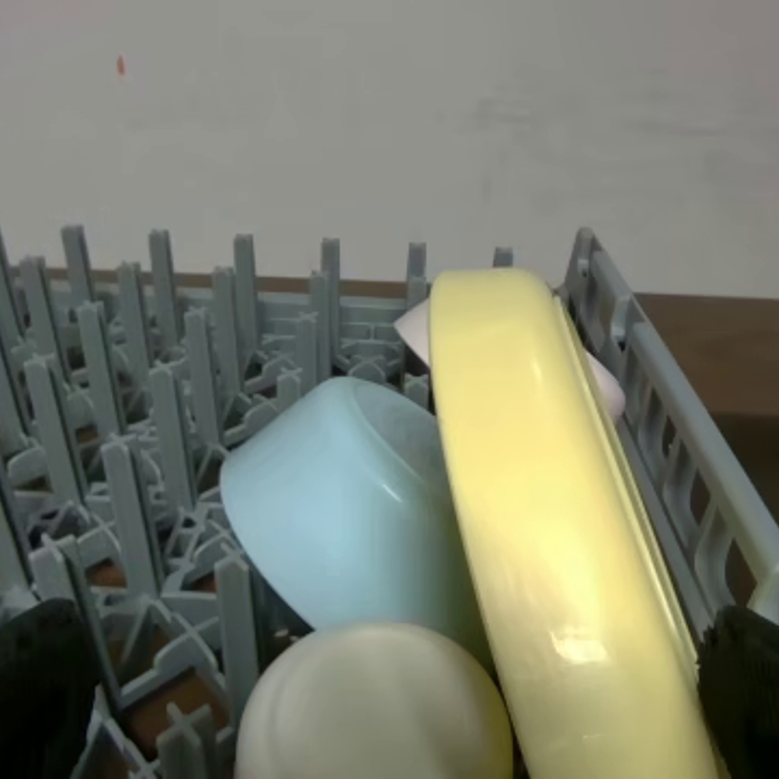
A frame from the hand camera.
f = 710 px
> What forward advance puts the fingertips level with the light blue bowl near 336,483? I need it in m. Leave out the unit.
0.098
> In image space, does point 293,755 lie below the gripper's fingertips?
yes
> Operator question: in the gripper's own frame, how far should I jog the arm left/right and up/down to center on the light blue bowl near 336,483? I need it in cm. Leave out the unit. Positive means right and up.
(-1.7, -4.0)
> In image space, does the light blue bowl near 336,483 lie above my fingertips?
yes
